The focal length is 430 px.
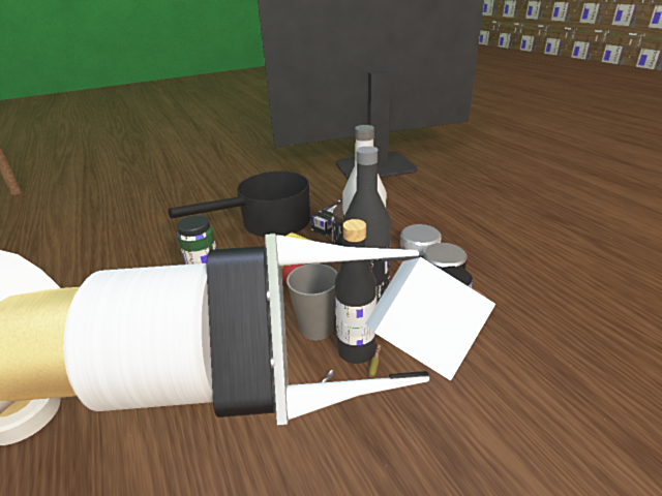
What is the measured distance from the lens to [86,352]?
0.636ft

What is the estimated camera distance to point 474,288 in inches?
31.54

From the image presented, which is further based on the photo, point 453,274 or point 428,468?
point 453,274

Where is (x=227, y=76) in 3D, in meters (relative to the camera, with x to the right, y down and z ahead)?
(-0.637, -1.049, 2.626)

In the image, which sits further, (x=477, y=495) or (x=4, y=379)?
(x=477, y=495)

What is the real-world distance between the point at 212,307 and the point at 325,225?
2.502ft

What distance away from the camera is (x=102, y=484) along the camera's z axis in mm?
522

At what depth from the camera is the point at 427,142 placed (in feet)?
4.91

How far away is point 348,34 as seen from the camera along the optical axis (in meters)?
1.10

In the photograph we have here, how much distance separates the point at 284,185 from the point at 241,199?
17.0cm

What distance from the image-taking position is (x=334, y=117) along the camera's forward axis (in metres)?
1.21

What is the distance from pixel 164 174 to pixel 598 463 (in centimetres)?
128.5

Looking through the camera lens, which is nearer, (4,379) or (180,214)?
(4,379)

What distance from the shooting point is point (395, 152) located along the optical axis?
1.40 m

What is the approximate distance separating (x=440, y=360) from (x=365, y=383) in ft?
0.14

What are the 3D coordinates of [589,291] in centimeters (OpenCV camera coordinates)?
(47.3, 8.1, 78.6)

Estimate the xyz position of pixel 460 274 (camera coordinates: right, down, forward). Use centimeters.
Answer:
(18.9, 3.8, 62.6)

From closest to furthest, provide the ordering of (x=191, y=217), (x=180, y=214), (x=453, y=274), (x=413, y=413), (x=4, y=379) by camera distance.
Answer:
(x=4, y=379)
(x=413, y=413)
(x=453, y=274)
(x=191, y=217)
(x=180, y=214)

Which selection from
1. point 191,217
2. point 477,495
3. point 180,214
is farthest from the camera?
point 180,214

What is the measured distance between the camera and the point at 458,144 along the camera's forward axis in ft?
4.81

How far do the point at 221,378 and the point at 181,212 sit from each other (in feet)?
2.36

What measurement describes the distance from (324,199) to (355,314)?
0.59 metres

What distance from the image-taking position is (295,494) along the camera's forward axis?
502 mm
